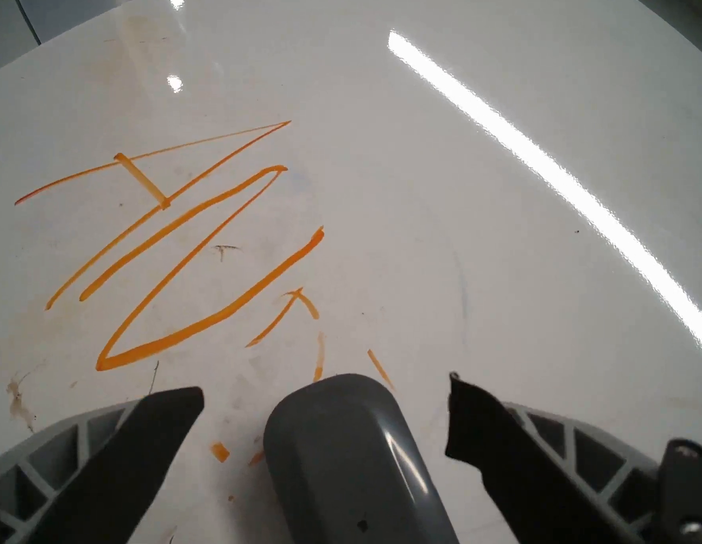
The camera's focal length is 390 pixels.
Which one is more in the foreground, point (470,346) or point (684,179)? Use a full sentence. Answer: Out of point (470,346) and point (684,179), closest to the camera is point (470,346).
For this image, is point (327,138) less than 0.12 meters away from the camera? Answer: no
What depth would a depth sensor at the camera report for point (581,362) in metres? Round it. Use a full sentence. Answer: Looking through the camera, point (581,362) is about 0.20 meters away.
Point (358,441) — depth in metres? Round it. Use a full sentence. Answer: The depth of point (358,441) is 0.15 meters.
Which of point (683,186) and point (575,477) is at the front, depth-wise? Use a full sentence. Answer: When point (683,186) and point (575,477) are compared by distance to the camera, the closer is point (575,477).
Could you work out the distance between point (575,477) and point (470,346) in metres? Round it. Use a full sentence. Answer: The distance separating point (575,477) and point (470,346) is roughly 0.13 meters.
